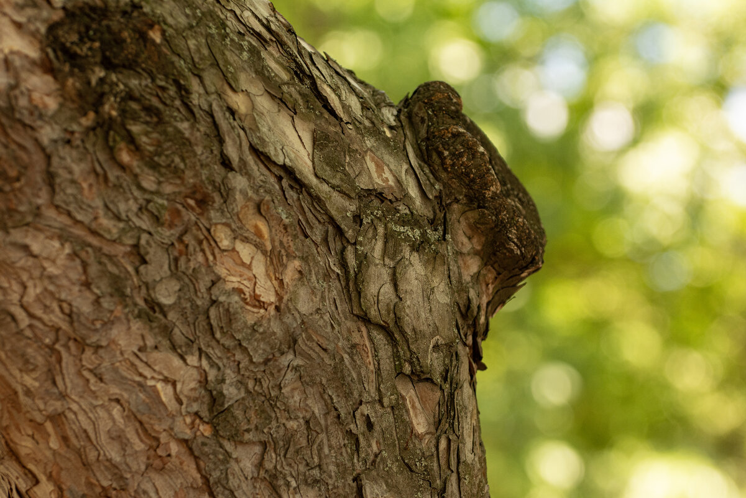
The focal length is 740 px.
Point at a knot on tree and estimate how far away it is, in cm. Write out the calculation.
Pixel: (475, 202)
Edges: (430, 81), (480, 363)
Span in the image = sqrt((480 - 430)^2 + (363 - 81)^2) = 286 px
Real span: about 14.5 cm
Distance from the camera = focal length * real span / span in the image = 740 * 14.5 / 286 = 37.5 cm
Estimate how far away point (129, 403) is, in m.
0.307
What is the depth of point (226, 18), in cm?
32.5
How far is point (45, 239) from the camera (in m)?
0.294
